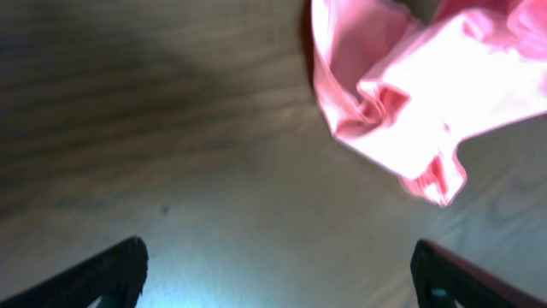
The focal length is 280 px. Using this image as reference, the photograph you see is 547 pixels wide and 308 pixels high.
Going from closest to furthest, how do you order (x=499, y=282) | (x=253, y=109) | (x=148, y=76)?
1. (x=499, y=282)
2. (x=148, y=76)
3. (x=253, y=109)

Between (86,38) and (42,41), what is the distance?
0.068ft

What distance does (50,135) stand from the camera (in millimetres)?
146

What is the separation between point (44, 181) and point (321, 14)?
22.2 cm

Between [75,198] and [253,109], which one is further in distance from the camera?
[253,109]

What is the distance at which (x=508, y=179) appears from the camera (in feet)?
1.179

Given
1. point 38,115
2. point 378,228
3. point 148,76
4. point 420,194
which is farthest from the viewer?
point 420,194

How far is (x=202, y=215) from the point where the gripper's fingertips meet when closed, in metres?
0.095

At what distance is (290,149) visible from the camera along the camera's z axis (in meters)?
0.213

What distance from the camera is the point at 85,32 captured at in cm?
15.9

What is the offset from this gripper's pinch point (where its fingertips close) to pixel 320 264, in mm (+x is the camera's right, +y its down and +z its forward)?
(36, 52, 120)

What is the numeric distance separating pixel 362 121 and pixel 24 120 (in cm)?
21.5

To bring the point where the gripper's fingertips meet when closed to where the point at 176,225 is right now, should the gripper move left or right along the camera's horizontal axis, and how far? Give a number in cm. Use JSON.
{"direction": "left", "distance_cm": 6.0}

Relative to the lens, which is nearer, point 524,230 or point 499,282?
point 499,282

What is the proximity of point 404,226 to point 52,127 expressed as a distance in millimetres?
279

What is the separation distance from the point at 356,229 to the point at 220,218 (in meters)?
0.119

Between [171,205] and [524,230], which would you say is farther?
[524,230]

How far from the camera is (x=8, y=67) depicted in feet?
0.465

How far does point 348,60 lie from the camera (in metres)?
0.249

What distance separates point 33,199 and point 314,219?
0.569ft

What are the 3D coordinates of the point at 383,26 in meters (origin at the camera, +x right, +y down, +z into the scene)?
(0.105, -0.126, 0.271)

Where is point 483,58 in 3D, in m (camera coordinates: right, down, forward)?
(0.149, -0.069, 0.197)

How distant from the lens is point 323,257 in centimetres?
21.6

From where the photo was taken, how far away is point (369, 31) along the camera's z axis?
264 mm

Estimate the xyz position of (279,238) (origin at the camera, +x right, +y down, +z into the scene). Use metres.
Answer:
(0.002, 0.060, 0.201)

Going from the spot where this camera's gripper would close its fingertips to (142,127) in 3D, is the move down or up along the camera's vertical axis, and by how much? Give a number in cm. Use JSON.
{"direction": "up", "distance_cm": 5.0}

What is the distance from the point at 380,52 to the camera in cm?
26.4
